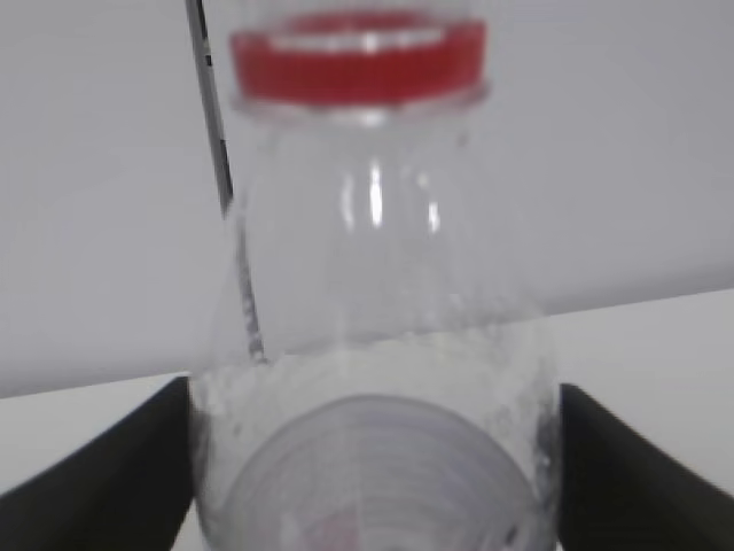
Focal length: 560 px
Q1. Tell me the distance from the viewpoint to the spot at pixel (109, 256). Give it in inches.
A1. approx. 11.9 in

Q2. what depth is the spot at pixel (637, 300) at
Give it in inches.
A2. approx. 15.6 in

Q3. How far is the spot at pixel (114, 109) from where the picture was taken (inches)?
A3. approx. 10.6 in

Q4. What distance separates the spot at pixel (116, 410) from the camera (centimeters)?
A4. approx. 30.6 cm

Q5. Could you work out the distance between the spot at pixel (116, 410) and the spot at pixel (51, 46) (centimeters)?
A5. approx. 18.4 cm

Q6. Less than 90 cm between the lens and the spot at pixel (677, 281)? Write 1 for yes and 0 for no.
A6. 1

